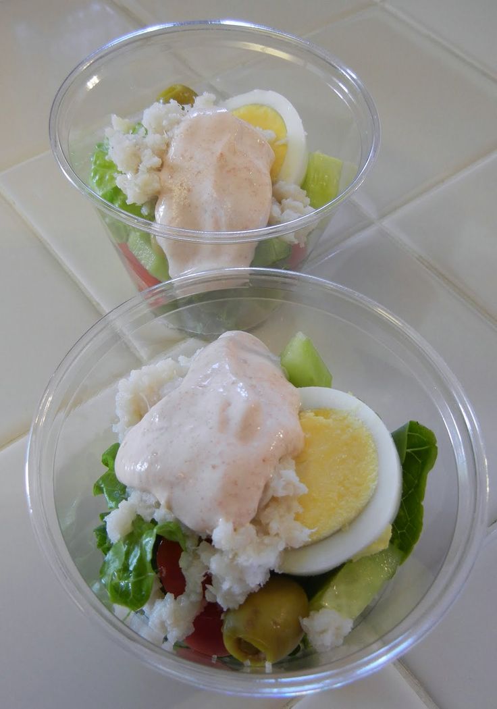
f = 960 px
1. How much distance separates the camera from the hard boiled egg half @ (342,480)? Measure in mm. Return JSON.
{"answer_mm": 225}
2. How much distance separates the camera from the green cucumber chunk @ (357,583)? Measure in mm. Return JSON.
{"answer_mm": 217}
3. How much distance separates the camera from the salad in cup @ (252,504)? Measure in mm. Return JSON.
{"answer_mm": 212}
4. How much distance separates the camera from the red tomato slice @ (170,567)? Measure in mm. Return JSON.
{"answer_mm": 217}
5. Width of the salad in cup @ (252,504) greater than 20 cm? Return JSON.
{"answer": false}
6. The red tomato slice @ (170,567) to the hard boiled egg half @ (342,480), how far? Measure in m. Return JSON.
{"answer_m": 0.04}
